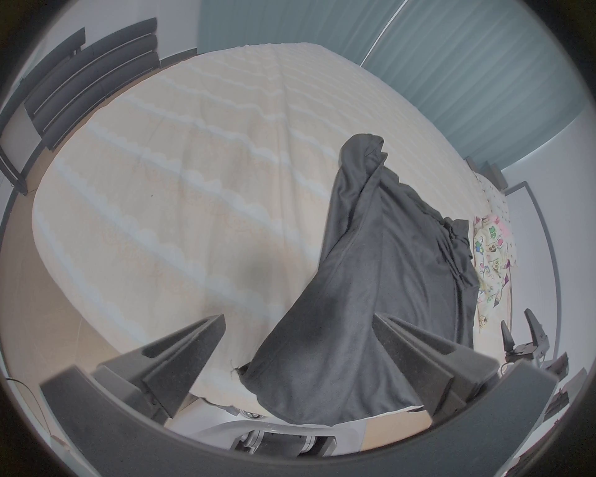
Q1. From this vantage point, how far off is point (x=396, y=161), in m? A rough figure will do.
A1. 0.29 m

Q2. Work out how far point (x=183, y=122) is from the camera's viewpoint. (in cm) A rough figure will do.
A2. 16 cm

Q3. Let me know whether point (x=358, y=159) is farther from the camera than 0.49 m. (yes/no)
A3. no

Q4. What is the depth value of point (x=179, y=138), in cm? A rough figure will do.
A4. 15 cm

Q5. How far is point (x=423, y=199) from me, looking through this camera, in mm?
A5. 283 mm

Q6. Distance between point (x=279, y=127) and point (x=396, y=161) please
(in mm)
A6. 251 mm

